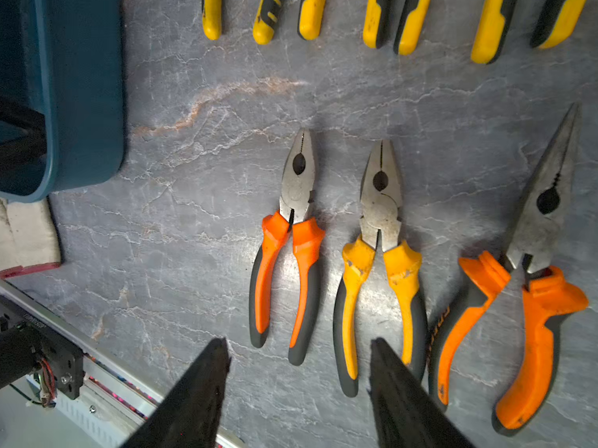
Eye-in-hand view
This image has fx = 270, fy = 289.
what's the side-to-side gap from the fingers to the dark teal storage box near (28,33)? left by 26.5 cm
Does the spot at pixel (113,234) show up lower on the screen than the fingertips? no
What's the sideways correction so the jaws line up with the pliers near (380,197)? right by 4.9 cm
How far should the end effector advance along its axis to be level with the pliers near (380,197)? 7.8 cm
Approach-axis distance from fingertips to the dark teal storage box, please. 23.9 cm
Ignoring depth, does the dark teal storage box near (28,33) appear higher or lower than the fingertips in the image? higher
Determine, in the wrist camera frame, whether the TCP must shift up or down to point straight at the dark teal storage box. up
